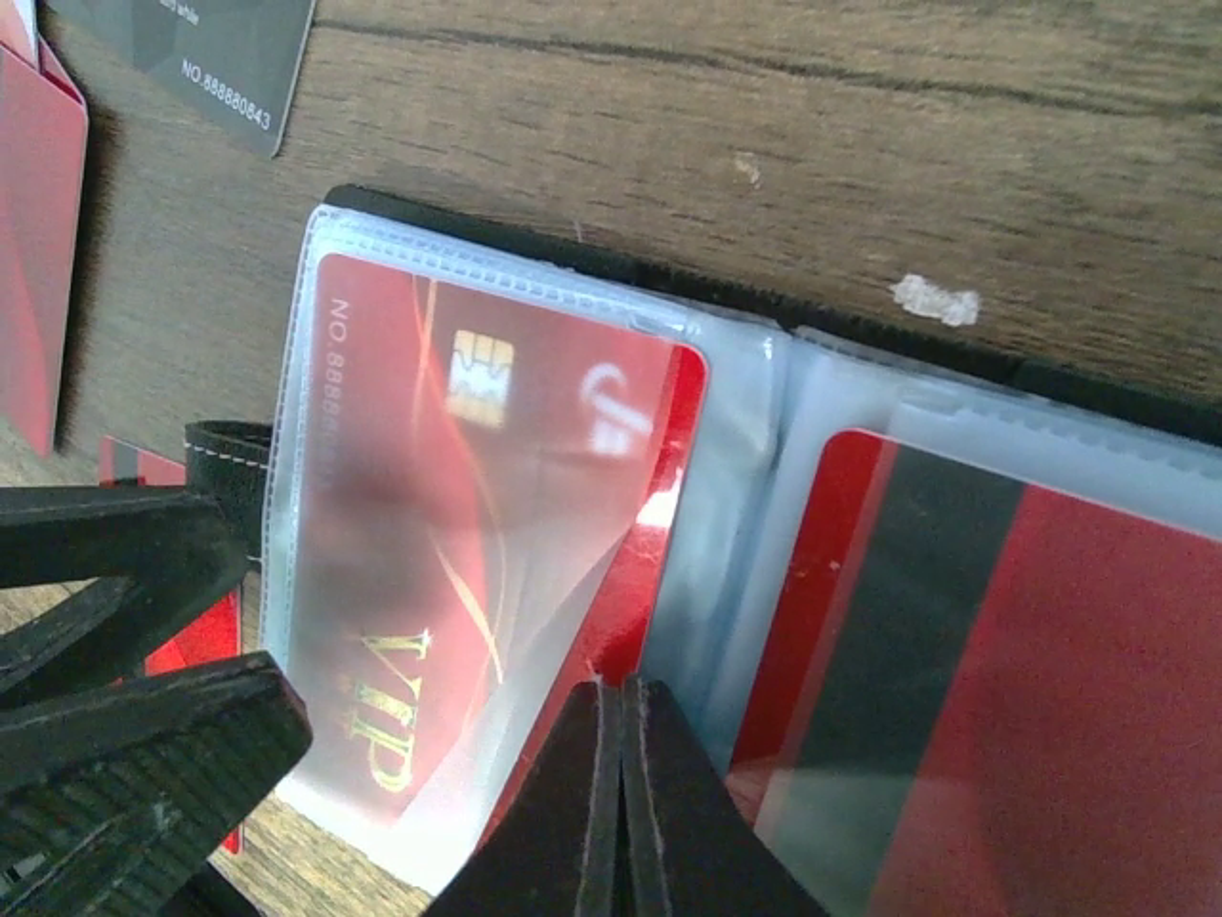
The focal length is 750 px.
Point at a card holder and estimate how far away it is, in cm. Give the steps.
Location: (44, 115)
Edges: (43, 42), (43, 453)
Size in the image = 453 - 42 = 411 px
Physical size: about 9.3 cm
Distance from the camera = focal length * physical size / size in the image = 750 * 9.3 / 411 = 17.0 cm
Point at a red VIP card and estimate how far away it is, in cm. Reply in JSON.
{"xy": [982, 734], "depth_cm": 6.9}
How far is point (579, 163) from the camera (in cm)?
9.5
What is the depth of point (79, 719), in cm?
6.9
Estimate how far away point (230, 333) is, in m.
0.138
